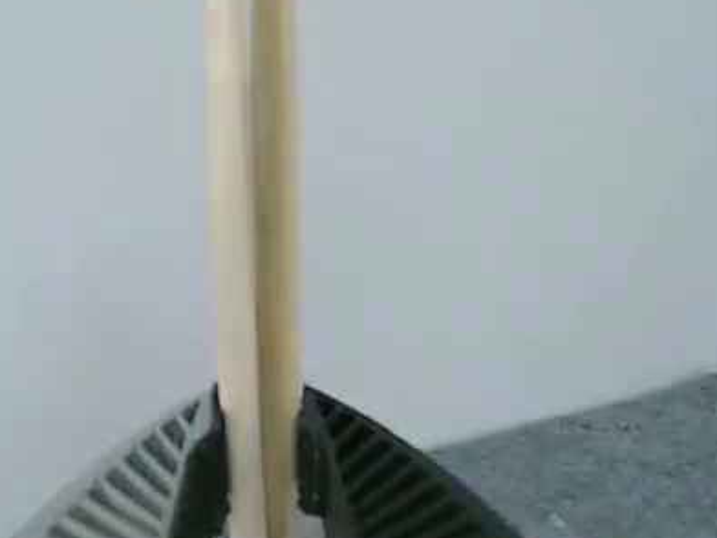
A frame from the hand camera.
Is the spot at pixel (x=0, y=507) set back farther from the camera than the spot at pixel (x=2, y=216)?
A) No B) Yes
B
Figure out whether the spot at pixel (x=374, y=127) or the spot at pixel (x=620, y=255) is nearer the camera.
A) the spot at pixel (x=374, y=127) B) the spot at pixel (x=620, y=255)
A
Could you check if the spot at pixel (x=203, y=341) is closer to the camera than 30 centimeters?
A) Yes B) No
B
The spot at pixel (x=374, y=127) from the spot at pixel (x=0, y=507), distance?
A) 56.7 centimeters B) 28.8 centimeters C) 14.6 centimeters
B
What is the distance between the camera and the spot at pixel (x=571, y=460)?
A) 23.3 centimeters B) 60.6 centimeters C) 37.6 centimeters
B
Looking at this photo, what's the depth of the spot at pixel (x=520, y=182)?
A) 77.2 centimeters B) 52.6 centimeters
B
